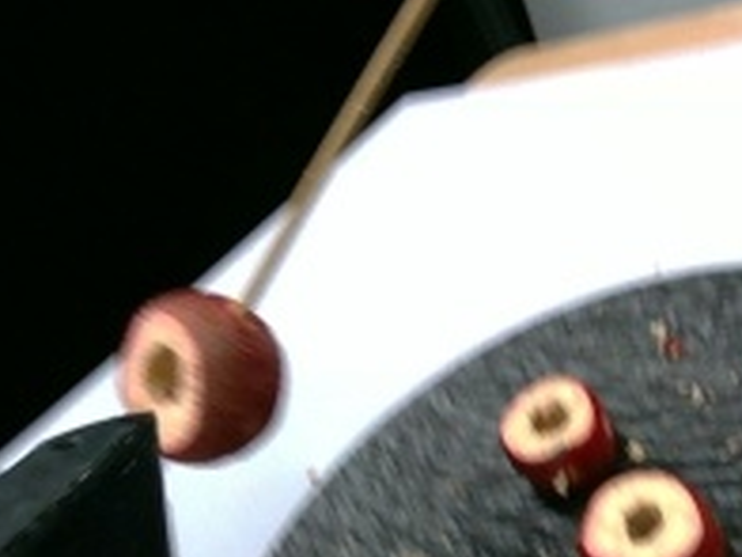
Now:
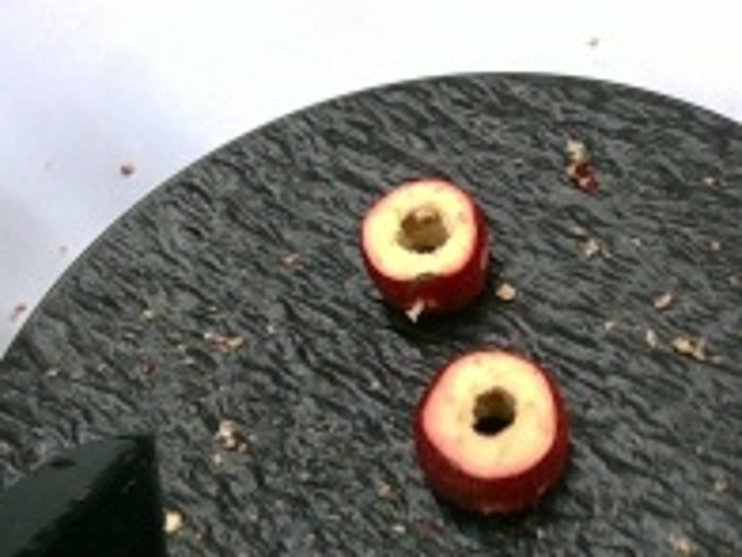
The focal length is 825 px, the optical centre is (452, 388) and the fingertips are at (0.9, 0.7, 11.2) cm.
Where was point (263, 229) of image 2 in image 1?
[425, 472]
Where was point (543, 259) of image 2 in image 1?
[659, 418]
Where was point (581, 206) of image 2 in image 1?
[678, 370]
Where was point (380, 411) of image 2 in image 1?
out of view
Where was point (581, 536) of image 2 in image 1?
out of view
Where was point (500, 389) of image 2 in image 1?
[643, 502]
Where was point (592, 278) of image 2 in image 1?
[706, 419]
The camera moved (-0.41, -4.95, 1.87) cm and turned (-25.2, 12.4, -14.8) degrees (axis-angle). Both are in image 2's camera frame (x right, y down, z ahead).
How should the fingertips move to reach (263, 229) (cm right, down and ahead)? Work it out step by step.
Same point in image 1: (425, 472)
Lens distortion: small
With the camera's turn undone = (425, 472) rotated by (25.2, -12.4, 14.8) degrees = (262, 61)
Shift in y = 61 - 229 = -168 px
Pixels from centre = 61 - 388 = -327 px
Depth = (focal length × move down - pixels from centre × move ahead) / shift = (825 × (-4.95) - (-327) × 1.87) / (-168) = (-4083.75 - (-611.49)) / (-168) = -3472.26 / (-168) = 20.7 cm
Right of the camera = (x - centre x) × depth / focal length = (263 - 452) × 20.7 / 825 = -4.7 cm
Down from the camera = (y - centre y) × depth / focal length = (229 - 388) × 20.7 / 825 = -4.0 cm
From the fingertips = (right, down, depth) - fingertips = (-4.7, -4.0, 20.7) - (0.9, 0.7, 11.2) = (-5.6, -4.7, 9.5) cm
Between the fingers? no
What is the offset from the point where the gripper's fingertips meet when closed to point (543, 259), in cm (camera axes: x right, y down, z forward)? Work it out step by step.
Same point in image 1: (659, 418)
Lens distortion: small
With the camera's turn undone = (659, 418) rotated by (25.2, -12.4, 14.8) degrees = (517, 77)
Shift in y = 77 - 259 = -182 px
Pixels from centre = 77 - 388 = -311 px
Depth = (focal length × move down - pixels from centre × move ahead) / shift = (825 × (-4.95) - (-311) × 1.87) / (-182) = (-4083.75 - (-581.57)) / (-182) = -3502.18 / (-182) = 19.2 cm
Right of the camera = (x - centre x) × depth / focal length = (543 - 452) × 19.2 / 825 = 2.1 cm
Down from the camera = (y - centre y) × depth / focal length = (259 - 388) × 19.2 / 825 = -3.0 cm
From the fingertips = (right, down, depth) - fingertips = (2.1, -3.0, 19.2) - (0.9, 0.7, 11.2) = (1.2, -3.7, 8.0) cm
Between the fingers? no
